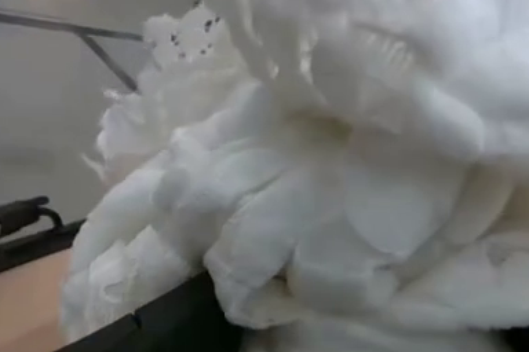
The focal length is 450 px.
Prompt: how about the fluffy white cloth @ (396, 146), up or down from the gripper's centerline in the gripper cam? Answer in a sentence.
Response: From the wrist cam's viewpoint, getting the tool on the fluffy white cloth means going up.

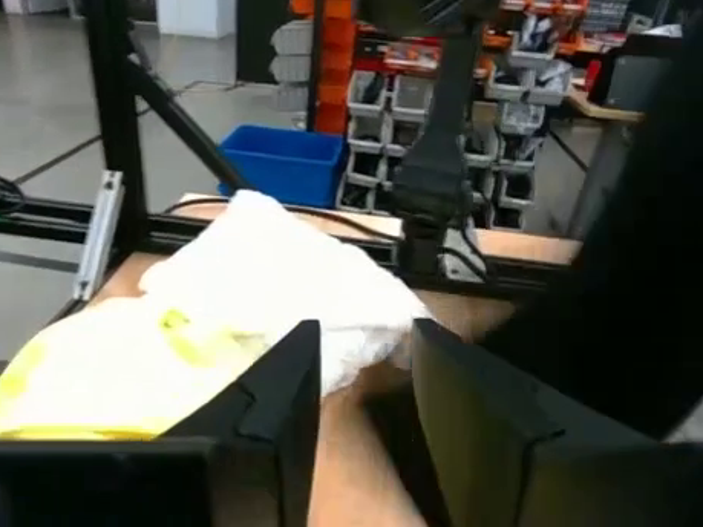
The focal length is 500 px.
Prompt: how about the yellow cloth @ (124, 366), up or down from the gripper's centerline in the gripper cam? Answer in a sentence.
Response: From the wrist cam's viewpoint, getting the tool on the yellow cloth means going down.

